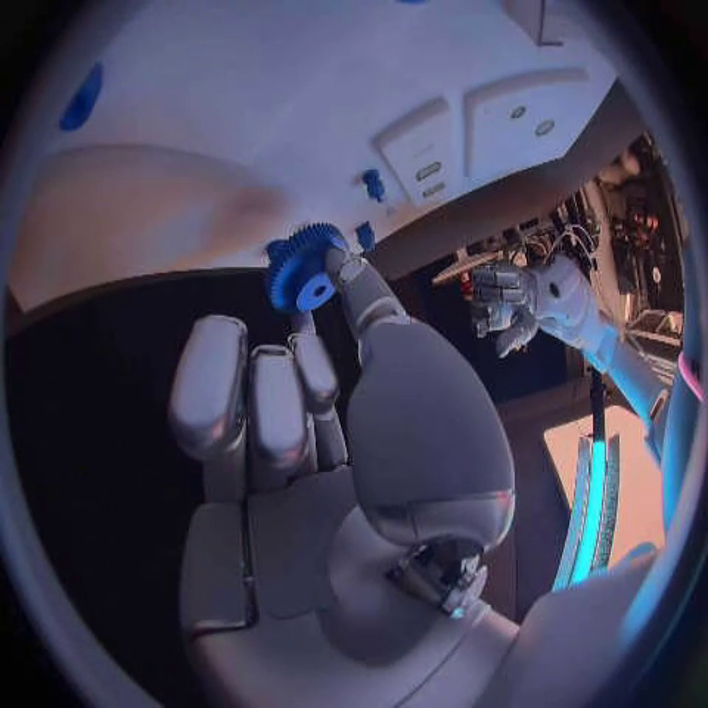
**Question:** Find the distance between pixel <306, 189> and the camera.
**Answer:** around 12.6 cm

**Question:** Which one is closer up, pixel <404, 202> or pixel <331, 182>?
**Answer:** pixel <331, 182>

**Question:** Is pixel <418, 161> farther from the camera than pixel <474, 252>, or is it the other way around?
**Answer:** pixel <474, 252>

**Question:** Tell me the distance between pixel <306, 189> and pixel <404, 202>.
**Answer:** around 12.3 cm

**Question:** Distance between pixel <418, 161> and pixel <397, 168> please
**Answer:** around 1.8 cm

